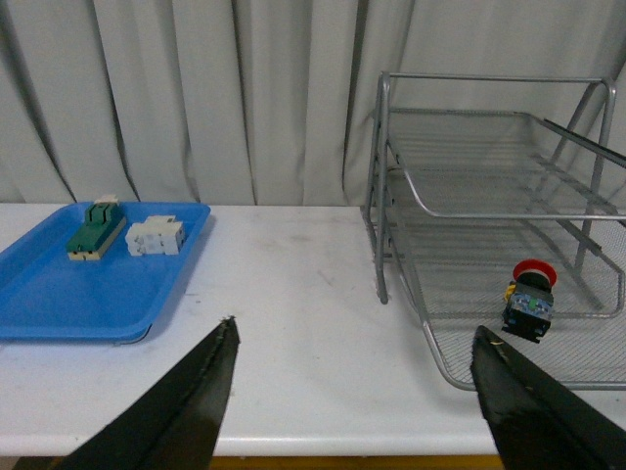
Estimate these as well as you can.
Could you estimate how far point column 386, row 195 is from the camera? Its depth is about 52 centimetres.
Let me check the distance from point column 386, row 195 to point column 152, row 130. Around 41 centimetres.
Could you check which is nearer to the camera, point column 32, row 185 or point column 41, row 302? That would be point column 41, row 302.
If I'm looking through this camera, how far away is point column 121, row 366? Around 42 centimetres.
